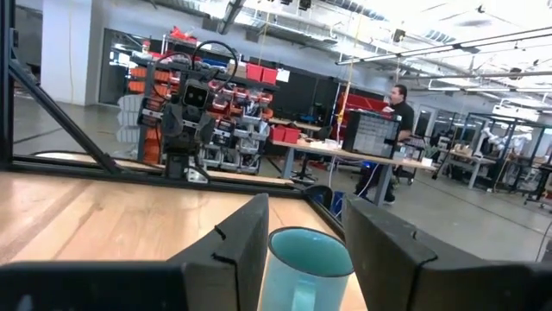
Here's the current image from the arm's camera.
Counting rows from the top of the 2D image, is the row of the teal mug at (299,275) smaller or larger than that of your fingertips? larger
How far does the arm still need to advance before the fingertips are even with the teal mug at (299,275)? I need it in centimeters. 13.6 cm
